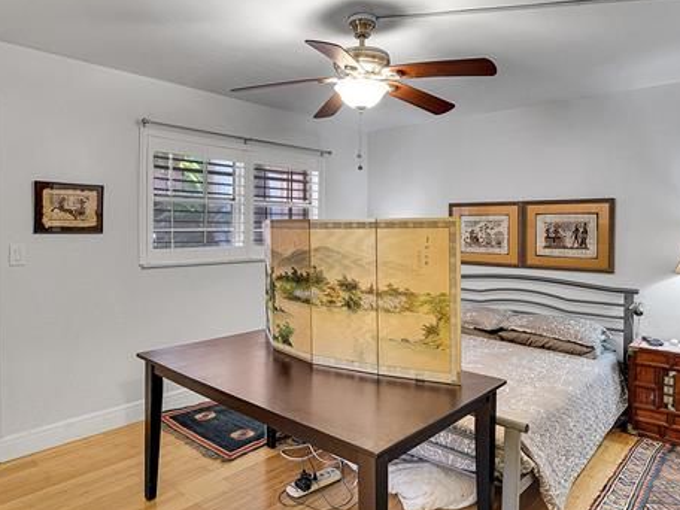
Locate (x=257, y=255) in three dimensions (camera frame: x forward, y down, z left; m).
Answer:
(4.31, 0.00, 0.77)

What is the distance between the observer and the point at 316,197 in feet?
16.1

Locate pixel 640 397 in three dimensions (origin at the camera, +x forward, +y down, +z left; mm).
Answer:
(3418, 972, -2058)

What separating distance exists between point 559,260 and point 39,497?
404cm

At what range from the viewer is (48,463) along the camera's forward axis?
289 cm

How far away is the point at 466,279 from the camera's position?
471cm

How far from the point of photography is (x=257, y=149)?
167 inches

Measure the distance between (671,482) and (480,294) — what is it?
205 centimetres

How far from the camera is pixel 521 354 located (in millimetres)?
3504

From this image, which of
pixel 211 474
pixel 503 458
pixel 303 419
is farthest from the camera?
pixel 211 474

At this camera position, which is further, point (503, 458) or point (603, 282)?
point (603, 282)

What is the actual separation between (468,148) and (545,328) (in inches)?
73.8

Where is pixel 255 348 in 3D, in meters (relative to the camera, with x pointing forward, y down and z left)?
(2.45, 0.48, 0.44)

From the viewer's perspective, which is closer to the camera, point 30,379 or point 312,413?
point 312,413

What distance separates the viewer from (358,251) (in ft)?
6.61

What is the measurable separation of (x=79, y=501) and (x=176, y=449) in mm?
675

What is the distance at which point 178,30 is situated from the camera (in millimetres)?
2568

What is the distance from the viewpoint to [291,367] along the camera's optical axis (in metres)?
2.13

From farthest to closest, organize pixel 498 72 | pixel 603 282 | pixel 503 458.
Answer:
pixel 603 282 > pixel 498 72 > pixel 503 458

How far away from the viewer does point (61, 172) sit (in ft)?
10.0

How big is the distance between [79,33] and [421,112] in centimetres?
296

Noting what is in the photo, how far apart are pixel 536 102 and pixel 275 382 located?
11.4ft

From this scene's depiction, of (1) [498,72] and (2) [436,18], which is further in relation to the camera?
(1) [498,72]
